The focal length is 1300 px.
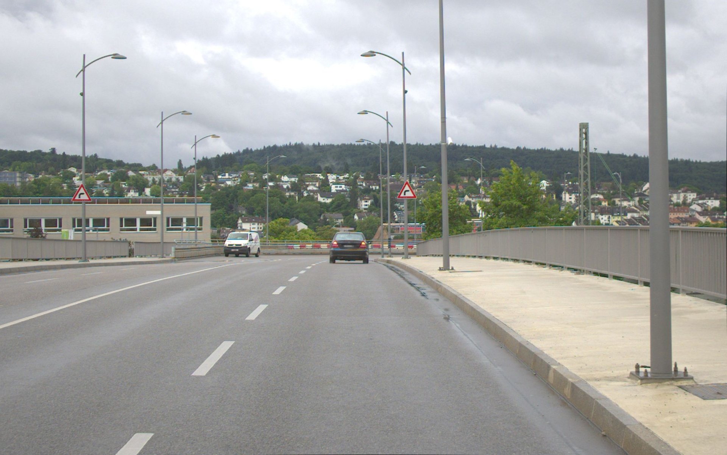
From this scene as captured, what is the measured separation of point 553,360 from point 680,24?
3638 millimetres

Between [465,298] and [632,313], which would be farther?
[465,298]

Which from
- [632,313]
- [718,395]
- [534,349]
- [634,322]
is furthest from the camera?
[632,313]

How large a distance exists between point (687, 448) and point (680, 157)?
108 inches

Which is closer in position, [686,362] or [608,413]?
[608,413]

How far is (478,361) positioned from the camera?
13.4 meters

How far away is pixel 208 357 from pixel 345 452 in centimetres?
505

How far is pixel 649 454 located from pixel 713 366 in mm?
3823

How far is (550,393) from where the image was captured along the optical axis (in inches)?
439

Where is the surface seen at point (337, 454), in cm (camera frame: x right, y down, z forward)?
(-16, 150, 847)

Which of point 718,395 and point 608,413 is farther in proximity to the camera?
point 718,395

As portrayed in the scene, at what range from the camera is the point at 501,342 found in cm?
1533

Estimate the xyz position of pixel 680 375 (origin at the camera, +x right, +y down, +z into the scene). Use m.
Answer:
(2.42, 1.15, 9.83)

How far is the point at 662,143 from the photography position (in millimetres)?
9772

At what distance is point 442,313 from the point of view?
19004 mm

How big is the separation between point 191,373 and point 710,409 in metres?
4.97

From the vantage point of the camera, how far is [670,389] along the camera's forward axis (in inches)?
385

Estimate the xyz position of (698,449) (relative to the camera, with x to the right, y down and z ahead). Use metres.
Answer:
(2.03, 1.36, 7.83)

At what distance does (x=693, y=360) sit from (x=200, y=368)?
4599 millimetres

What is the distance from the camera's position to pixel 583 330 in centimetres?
1464

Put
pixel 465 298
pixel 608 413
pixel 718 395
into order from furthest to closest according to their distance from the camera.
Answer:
pixel 465 298 > pixel 718 395 > pixel 608 413

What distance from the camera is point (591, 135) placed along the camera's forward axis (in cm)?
7112

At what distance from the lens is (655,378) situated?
1070cm
